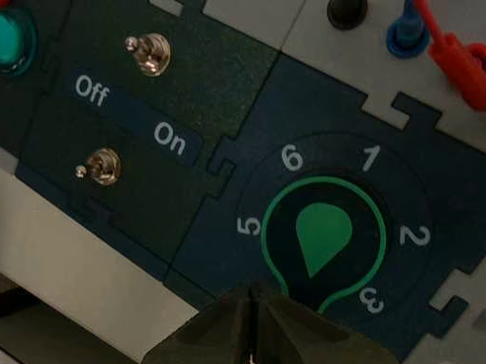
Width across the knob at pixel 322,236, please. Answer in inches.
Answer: 1.6in
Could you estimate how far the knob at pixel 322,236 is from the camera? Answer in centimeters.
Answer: 13.3cm
